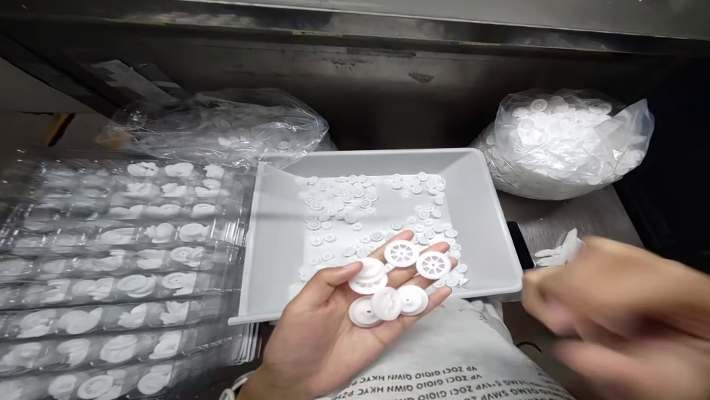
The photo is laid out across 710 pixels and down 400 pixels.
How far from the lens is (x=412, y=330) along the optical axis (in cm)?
21.3

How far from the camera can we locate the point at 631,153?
1.037 ft

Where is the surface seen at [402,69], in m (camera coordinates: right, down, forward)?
(0.093, -0.323, 0.481)

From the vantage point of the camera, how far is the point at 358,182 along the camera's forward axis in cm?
60.5

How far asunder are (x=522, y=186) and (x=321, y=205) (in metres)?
0.44

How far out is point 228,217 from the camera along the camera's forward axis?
19.17 inches

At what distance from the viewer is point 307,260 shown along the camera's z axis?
52.6 cm

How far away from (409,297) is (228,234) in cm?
38.6

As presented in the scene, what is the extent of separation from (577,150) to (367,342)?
1.477 feet

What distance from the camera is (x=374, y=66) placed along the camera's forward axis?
48.4 centimetres

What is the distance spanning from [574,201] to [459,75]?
49.4 cm

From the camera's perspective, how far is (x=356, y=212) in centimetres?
57.0

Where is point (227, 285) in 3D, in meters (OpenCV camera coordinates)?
(-0.202, 0.190, 0.464)

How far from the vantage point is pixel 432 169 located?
60.0 centimetres

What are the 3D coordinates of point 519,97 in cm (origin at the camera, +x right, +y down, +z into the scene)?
(30.1, -25.5, 41.4)

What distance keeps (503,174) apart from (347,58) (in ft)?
1.35

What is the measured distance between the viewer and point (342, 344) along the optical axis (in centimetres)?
16.6

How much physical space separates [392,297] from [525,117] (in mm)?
459
